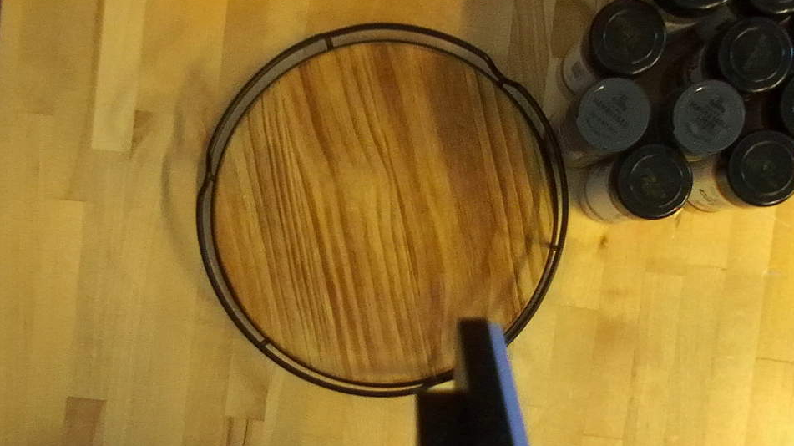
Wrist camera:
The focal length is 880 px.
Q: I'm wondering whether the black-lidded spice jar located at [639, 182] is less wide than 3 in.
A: yes
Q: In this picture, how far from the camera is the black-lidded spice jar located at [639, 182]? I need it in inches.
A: 19.7 in.
